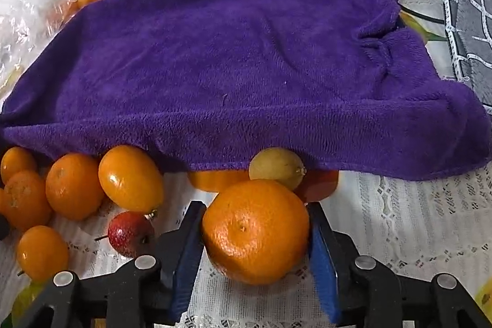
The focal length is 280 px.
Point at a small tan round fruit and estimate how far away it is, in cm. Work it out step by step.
Position in the image: (276, 164)
Endpoints: (252, 159), (305, 174)
Size in pixels = sqrt((305 - 252)^2 + (174 - 159)^2) = 55 px
Actual size: about 2.5 cm
Depth = focal length * actual size / size in pixels = 280 * 2.5 / 55 = 12.7 cm
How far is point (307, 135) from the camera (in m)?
0.124
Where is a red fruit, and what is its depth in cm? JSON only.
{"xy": [129, 229], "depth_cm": 11.5}
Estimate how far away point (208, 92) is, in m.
0.182
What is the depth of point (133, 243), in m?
0.114
